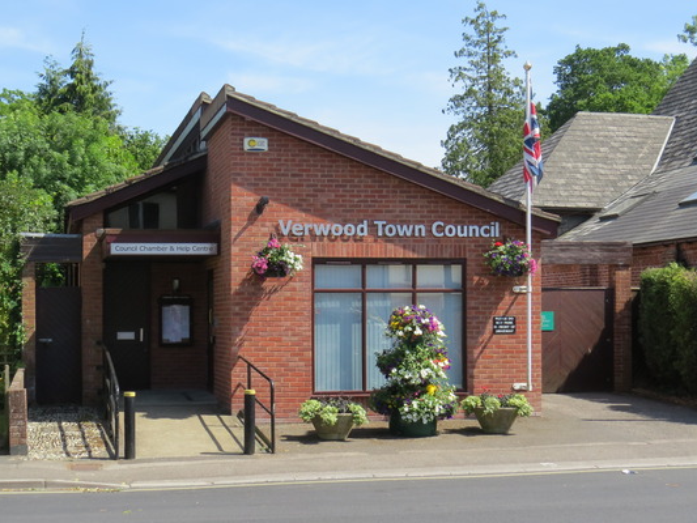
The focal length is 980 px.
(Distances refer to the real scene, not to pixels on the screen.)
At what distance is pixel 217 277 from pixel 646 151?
17.4 meters

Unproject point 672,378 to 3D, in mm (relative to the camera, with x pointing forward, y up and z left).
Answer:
(19046, -2293, -6356)

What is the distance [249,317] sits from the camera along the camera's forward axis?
1502 centimetres

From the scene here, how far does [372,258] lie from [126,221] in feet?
16.3

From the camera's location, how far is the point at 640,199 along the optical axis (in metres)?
25.7

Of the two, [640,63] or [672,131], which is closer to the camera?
[672,131]

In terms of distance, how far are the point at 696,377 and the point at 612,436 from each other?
4.36 meters

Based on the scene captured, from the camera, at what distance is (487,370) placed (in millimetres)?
15720

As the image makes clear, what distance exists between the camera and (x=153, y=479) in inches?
436

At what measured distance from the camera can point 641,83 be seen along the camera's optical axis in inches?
2181

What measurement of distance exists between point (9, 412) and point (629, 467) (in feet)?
25.6

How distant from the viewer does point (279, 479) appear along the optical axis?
11087mm

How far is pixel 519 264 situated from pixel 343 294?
9.28 ft

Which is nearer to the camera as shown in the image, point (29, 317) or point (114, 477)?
point (114, 477)

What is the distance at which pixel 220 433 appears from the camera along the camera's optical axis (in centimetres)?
1393

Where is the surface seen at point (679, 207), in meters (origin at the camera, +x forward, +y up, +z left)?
(22.80, 1.27, -7.76)

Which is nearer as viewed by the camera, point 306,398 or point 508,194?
point 306,398

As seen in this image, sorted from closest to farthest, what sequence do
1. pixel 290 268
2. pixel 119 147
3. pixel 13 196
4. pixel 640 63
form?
pixel 290 268, pixel 13 196, pixel 119 147, pixel 640 63

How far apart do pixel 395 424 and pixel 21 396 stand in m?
5.15

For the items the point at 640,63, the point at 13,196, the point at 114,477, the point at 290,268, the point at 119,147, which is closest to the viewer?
the point at 114,477

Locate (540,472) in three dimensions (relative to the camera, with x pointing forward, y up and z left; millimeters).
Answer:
(11579, -2513, -2287)

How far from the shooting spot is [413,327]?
13.7 metres

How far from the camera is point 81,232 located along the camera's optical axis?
1753 cm
